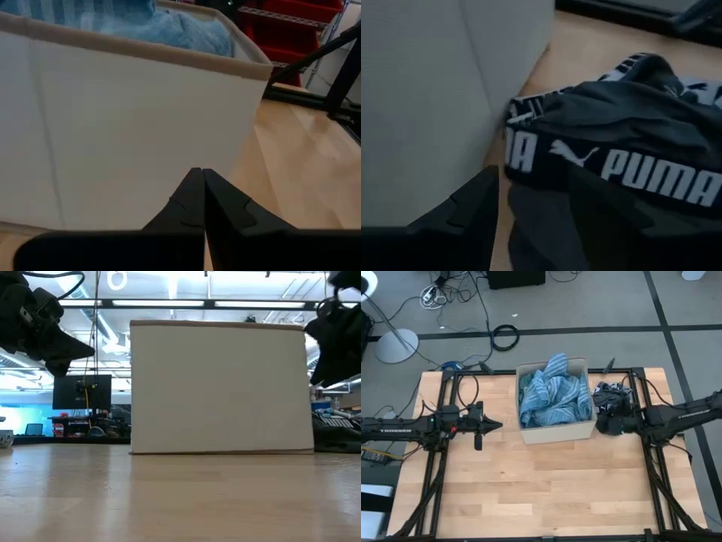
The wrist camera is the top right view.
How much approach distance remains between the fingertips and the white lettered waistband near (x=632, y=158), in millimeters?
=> around 57 mm
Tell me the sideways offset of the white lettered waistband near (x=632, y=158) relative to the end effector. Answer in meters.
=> 0.072 m to the right
